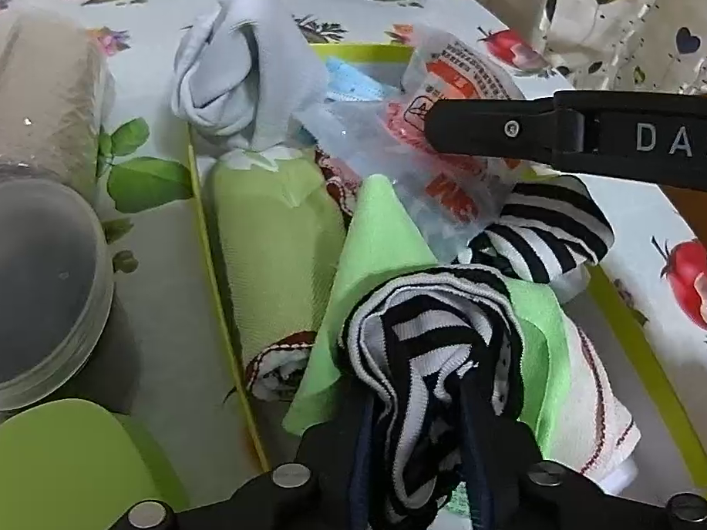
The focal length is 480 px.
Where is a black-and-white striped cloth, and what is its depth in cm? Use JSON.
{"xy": [436, 327], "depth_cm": 11.0}
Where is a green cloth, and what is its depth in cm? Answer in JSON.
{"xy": [385, 246], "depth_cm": 12.3}
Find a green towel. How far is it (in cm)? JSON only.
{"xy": [278, 222], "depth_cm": 14.7}
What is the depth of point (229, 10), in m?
0.124
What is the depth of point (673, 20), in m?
0.673
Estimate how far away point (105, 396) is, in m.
0.136
